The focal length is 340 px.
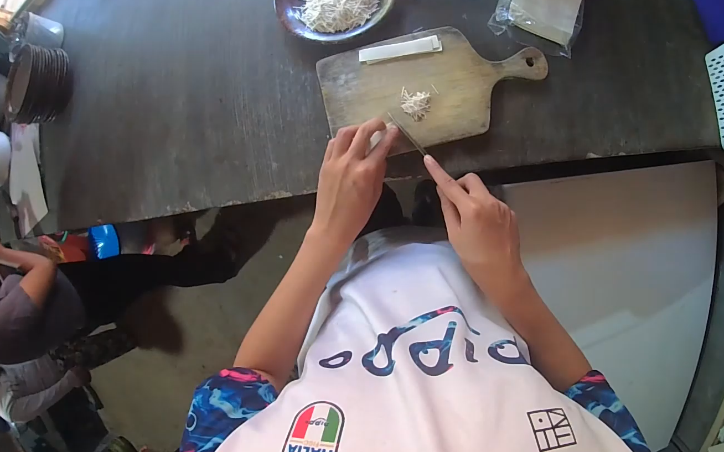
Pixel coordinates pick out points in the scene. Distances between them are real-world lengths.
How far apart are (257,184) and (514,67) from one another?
0.41 metres

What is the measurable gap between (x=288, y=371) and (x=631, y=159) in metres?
0.61

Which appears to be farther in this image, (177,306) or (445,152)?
(177,306)

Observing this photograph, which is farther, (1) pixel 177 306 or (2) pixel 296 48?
(1) pixel 177 306

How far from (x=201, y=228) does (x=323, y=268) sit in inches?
57.72

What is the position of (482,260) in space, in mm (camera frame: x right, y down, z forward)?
(130, 39, 353)

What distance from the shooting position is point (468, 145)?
44.1 cm

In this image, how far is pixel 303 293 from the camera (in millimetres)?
412

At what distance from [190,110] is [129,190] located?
0.21 meters

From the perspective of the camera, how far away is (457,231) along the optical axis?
1.239 feet

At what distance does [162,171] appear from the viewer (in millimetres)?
526

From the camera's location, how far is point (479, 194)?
366 mm

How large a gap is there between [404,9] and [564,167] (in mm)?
348

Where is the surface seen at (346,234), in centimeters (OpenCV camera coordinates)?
(-1.8, 1.1, 41.2)

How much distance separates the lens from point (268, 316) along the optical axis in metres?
0.42

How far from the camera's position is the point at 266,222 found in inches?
60.99

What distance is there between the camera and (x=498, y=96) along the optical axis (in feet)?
1.39

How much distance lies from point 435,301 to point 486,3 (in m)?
0.42

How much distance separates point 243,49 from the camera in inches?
18.47

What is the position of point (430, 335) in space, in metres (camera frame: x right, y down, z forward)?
(0.065, 0.105, 0.311)
